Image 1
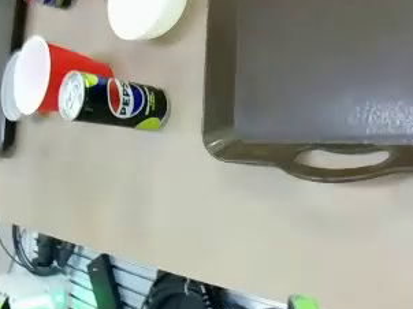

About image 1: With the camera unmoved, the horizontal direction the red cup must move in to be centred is right.
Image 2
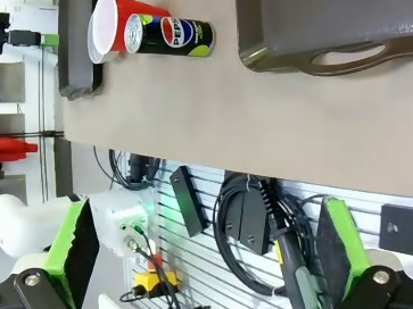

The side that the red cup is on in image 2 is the left.
